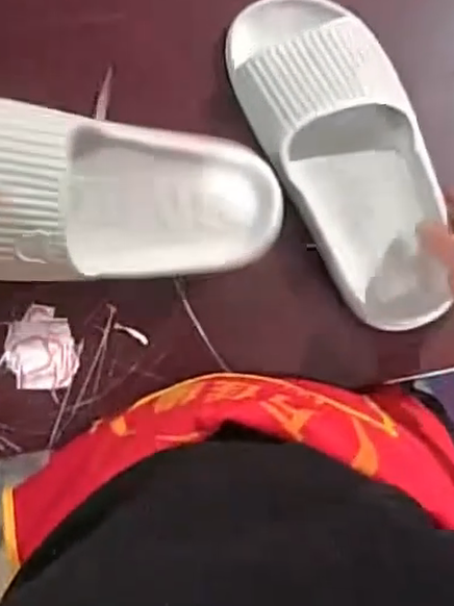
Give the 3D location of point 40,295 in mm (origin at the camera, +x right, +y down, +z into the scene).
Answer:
(-150, -7, 527)

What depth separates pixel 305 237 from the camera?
0.55 meters

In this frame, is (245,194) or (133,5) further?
(133,5)

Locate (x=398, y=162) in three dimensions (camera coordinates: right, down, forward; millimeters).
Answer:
(123, -104, 526)

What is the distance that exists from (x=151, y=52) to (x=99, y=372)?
27.1 cm

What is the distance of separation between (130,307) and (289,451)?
0.22 m

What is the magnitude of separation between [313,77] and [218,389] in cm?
24.5

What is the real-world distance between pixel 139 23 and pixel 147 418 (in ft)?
1.15

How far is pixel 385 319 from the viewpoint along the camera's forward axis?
0.53m

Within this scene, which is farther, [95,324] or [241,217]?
[95,324]

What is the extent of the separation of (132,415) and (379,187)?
259 mm

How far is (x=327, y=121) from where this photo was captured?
1.717 feet

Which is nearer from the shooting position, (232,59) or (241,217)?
(241,217)

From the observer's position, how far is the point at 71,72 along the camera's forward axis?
55.7cm

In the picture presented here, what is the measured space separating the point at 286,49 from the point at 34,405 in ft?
1.09

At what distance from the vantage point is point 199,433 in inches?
14.54

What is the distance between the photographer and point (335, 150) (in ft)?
1.74

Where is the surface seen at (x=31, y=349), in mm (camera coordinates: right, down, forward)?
(-156, 36, 524)

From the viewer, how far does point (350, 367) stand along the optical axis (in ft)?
1.81

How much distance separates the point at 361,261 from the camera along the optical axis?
0.53 m

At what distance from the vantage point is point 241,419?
0.37 metres
